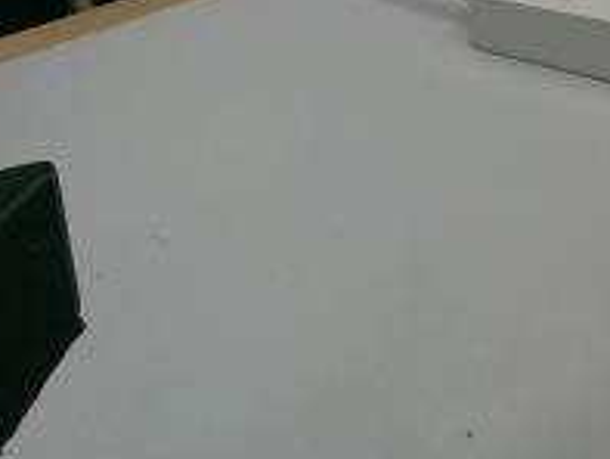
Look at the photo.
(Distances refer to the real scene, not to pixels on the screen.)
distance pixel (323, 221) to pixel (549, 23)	16.2 centimeters
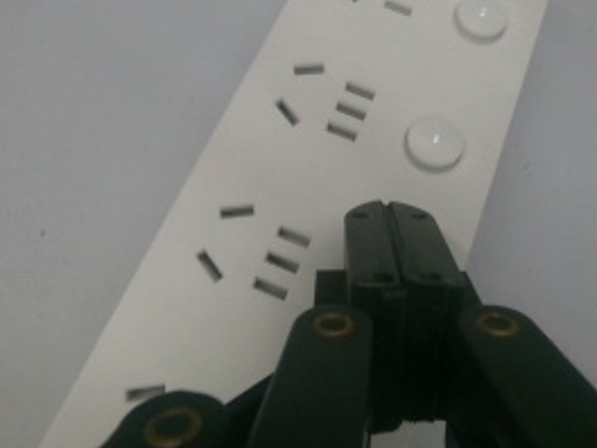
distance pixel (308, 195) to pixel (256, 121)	2.3 centimeters
